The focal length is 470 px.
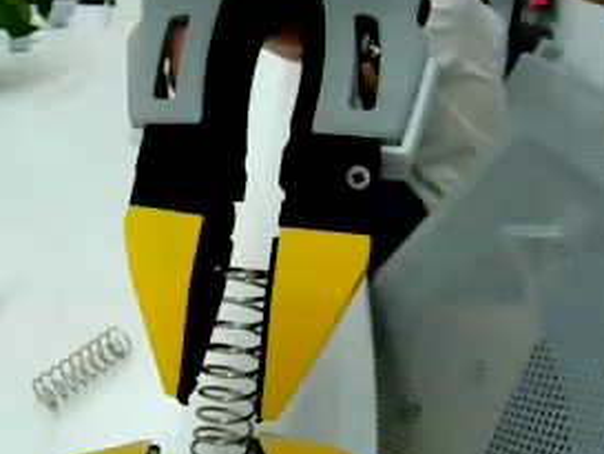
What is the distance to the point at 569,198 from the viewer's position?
0.23 metres

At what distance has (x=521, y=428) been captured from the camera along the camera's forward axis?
18.6 centimetres

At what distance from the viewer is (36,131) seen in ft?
1.40

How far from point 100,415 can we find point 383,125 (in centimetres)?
16.9

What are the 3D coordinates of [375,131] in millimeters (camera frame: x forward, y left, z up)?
(109, -18, 22)

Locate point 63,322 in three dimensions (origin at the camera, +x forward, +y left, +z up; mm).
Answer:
(223, 125, -52)

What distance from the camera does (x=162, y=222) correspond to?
111 mm

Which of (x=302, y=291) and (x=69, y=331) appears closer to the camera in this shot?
(x=302, y=291)

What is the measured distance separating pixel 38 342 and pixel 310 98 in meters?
0.19

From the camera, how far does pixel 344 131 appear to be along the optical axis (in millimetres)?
110

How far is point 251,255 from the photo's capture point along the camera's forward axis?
321 mm

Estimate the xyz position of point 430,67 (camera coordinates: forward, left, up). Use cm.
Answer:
(11.1, -3.4, 3.9)

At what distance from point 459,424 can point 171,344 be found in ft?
0.55

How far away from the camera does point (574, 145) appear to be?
234mm

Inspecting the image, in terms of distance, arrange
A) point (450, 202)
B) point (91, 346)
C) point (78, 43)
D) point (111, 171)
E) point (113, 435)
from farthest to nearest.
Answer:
point (78, 43) → point (111, 171) → point (450, 202) → point (91, 346) → point (113, 435)

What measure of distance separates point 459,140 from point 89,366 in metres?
0.83

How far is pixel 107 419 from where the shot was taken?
18.2 centimetres

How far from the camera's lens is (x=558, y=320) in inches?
7.99

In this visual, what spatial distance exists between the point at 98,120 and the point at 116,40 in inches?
22.69

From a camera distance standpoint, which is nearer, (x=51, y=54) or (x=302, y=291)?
(x=302, y=291)

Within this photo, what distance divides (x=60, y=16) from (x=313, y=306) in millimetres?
1251

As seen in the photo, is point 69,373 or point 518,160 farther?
point 518,160

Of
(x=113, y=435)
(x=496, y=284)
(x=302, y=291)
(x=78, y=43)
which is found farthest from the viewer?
(x=78, y=43)
